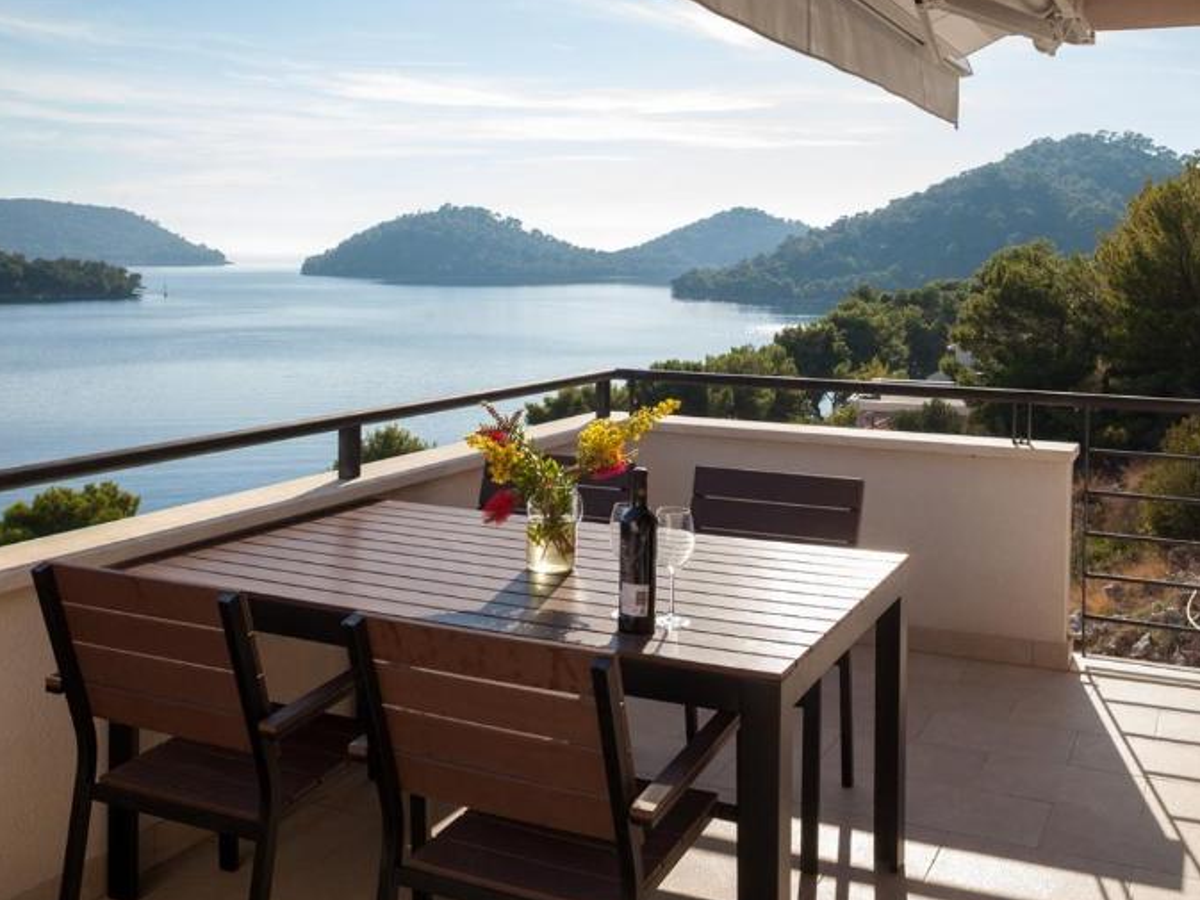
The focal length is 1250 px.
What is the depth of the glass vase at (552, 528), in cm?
283.2
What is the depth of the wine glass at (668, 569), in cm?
251.2
